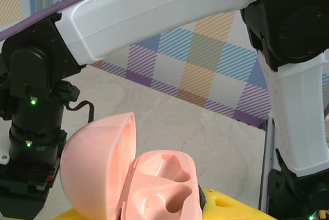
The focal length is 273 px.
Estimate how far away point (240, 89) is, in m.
0.748
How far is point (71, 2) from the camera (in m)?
0.262
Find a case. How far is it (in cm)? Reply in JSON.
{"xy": [161, 211], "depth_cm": 7.0}
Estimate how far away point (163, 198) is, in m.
0.074
